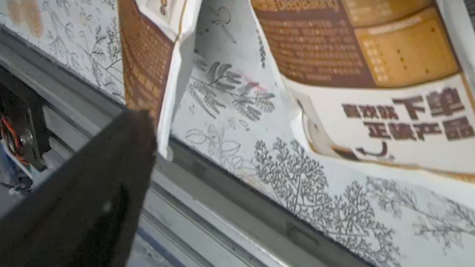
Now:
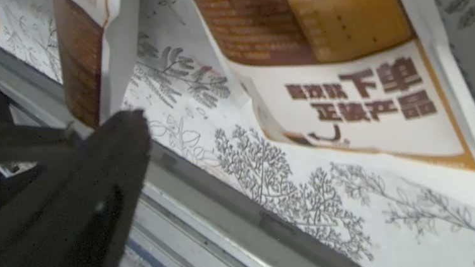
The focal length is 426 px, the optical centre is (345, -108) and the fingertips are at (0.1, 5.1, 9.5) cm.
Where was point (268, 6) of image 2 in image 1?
[336, 36]
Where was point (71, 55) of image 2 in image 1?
[139, 65]
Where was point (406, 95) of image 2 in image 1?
[450, 120]
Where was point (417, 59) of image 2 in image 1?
[461, 90]
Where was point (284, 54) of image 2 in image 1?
[344, 78]
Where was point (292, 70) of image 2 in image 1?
[350, 92]
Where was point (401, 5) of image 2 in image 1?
[451, 44]
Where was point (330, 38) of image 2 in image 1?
[388, 67]
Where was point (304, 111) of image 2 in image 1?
[356, 128]
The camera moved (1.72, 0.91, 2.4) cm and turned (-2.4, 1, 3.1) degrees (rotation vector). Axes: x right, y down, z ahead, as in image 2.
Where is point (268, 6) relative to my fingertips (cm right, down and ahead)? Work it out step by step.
Same point in image 1: (336, 36)
Lens distortion: small
Corrected for the turn = (336, 36) rotated by (2.4, -1, -3.1) degrees = (336, 17)
Shift in x = 336 − 268 = 68 px
Pixels from centre = 336 − 345 = -9 px
Depth = (focal length × move right − pixels from centre × move ahead) / shift = (426 × 1.72 − (-9) × 2.4) / 68 = (732.72 − (-21.6)) / 68 = 754.32 / 68 = 11.1 cm
Right of the camera ≈ -2.0 cm
Down from the camera ≈ 2.8 cm
From the fingertips = (right, down, depth) − fingertips = (-2.0, 2.8, 11.1) − (0.1, 5.1, 9.5) = (-2.1, -2.3, 1.6) cm
Between the fingers? no
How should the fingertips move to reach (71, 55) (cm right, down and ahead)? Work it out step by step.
Same point in image 1: (139, 65)
Lens distortion: small
Corrected for the turn = (139, 65) rotated by (2.4, -1, -3.1) degrees = (142, 57)
Shift in x = 142 − 71 = 71 px
Pixels from centre = 142 − 345 = -203 px
Depth = (focal length × move right − pixels from centre × move ahead) / shift = (426 × 1.72 − (-203) × 2.4) / 71 = (732.72 − (-487.2)) / 71 = 1219.92 / 71 = 17.2 cm
Right of the camera ≈ -11.1 cm
Down from the camera ≈ 6.2 cm
From the fingertips = (right, down, depth) − fingertips = (-11.1, 6.2, 17.2) − (0.1, 5.1, 9.5) = (-11.2, 1.1, 7.7) cm
Between the fingers? no
